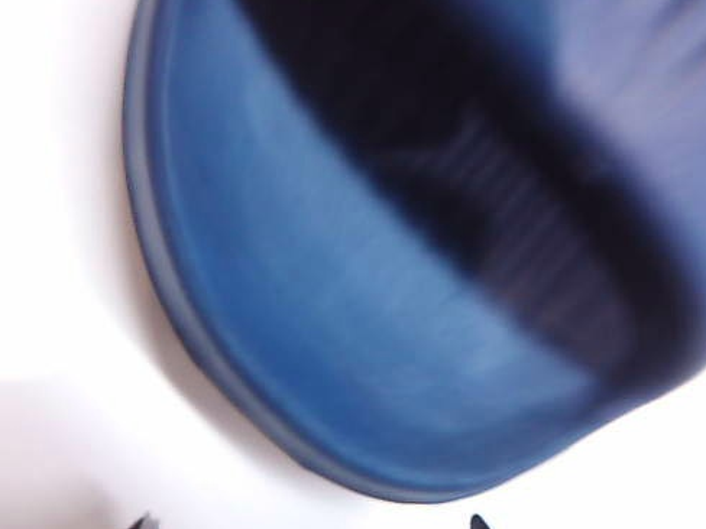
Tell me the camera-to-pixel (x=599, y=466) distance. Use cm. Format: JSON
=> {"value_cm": 13.7}
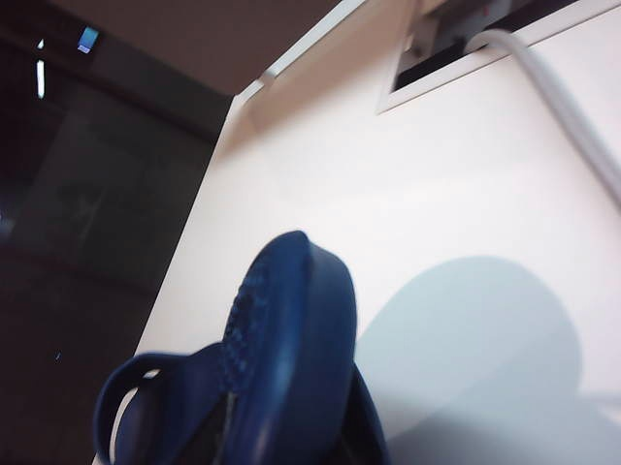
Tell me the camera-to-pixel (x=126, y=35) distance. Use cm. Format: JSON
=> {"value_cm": 60.2}
